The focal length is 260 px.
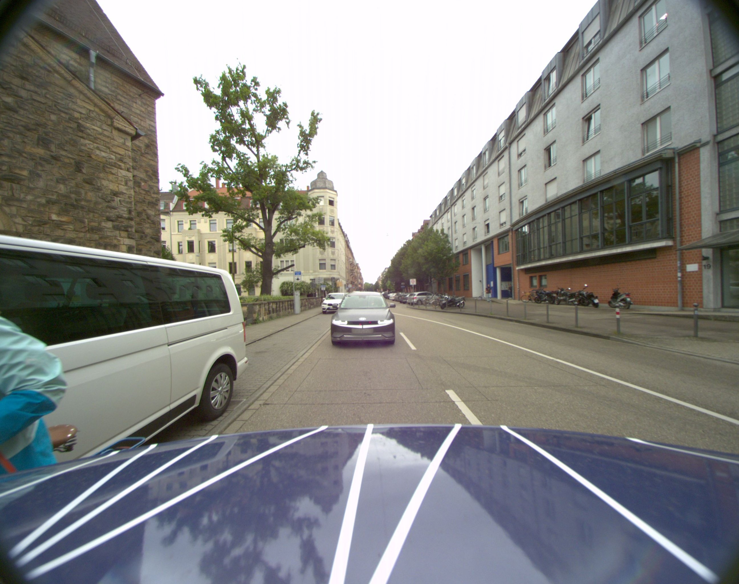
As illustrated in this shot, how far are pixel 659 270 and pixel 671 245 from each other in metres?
1.30

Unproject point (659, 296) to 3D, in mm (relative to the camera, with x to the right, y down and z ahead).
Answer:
(14127, 66, 12707)

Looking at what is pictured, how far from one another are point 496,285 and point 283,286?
31220mm

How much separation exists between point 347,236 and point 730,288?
65041 mm

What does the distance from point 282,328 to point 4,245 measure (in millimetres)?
8059

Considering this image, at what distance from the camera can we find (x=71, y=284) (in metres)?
1.87

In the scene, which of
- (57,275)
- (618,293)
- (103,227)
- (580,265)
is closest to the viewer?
(57,275)

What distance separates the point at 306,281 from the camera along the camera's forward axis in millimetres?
42998

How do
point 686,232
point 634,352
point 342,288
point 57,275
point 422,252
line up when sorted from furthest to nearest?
point 342,288 > point 422,252 > point 686,232 > point 634,352 > point 57,275

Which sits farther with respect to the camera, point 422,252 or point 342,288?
point 342,288

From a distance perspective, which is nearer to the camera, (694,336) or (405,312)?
(694,336)

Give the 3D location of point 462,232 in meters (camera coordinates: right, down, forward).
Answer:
(13.78, -9.29, 38.88)

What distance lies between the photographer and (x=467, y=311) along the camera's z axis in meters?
19.4

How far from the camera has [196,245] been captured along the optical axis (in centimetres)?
4213

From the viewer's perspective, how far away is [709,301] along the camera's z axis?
10878mm

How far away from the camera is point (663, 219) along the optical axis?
12139 mm

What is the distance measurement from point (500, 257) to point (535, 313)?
47.3 ft

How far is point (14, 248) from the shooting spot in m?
6.20

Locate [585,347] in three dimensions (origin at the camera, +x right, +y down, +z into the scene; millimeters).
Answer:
(6343, 1556, 7688)

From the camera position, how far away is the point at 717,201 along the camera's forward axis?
10714 mm

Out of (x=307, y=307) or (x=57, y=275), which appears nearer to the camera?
(x=57, y=275)

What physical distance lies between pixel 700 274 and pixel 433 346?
12.9 metres

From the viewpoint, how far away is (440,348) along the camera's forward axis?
7.73m
